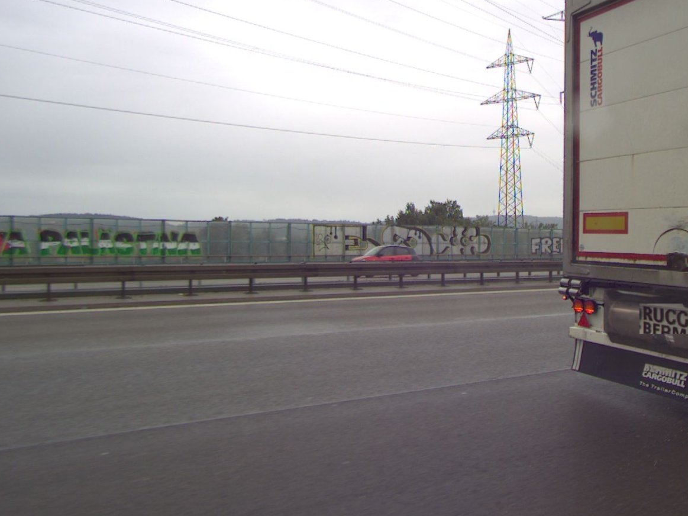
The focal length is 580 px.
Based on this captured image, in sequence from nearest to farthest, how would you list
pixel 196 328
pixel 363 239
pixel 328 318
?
1. pixel 196 328
2. pixel 328 318
3. pixel 363 239

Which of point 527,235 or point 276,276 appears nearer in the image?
point 527,235

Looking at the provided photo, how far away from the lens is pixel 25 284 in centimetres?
1287

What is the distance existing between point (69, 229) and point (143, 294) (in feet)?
68.8

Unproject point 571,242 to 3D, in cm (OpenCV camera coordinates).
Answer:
(158, -10, 390)

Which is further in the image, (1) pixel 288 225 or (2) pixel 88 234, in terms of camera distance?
(1) pixel 288 225

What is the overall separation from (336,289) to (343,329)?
548 centimetres

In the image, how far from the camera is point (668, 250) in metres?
3.32

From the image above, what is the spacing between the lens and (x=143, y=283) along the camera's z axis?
1370 centimetres

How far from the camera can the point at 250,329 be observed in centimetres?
828

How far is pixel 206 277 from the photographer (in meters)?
14.2

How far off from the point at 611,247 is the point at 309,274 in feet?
40.0

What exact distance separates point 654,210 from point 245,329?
5940mm

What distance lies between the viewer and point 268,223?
114 ft

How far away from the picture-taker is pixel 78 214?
31121 mm

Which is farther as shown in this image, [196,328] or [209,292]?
[209,292]

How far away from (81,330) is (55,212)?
24893mm

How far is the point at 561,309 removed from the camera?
13.4 feet

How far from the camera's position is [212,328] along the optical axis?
834cm

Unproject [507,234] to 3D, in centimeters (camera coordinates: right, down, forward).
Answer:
(134, -18, 466)

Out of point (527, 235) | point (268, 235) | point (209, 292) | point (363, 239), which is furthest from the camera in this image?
point (363, 239)

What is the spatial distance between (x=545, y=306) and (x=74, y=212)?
3067cm

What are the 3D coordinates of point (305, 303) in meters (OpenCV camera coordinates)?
(-0.69, 0.81, 11.10)
